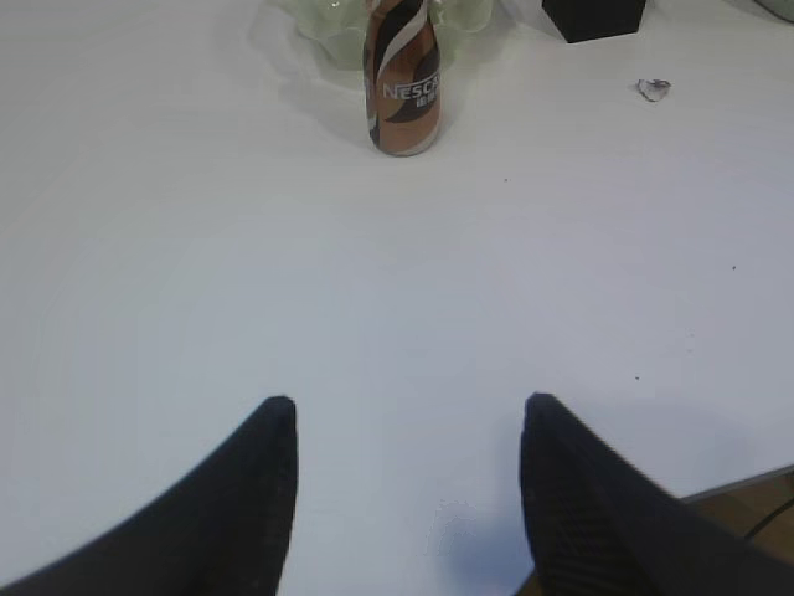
[request] Gripper aimed at the bottle, within 1.5 inches? Format: JSON
[reply] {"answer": false}
[request] Along the gripper's pointing direction, how far is the fingertip plane from the bottle? Use inches. Format: JSON
[reply] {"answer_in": 13.7}
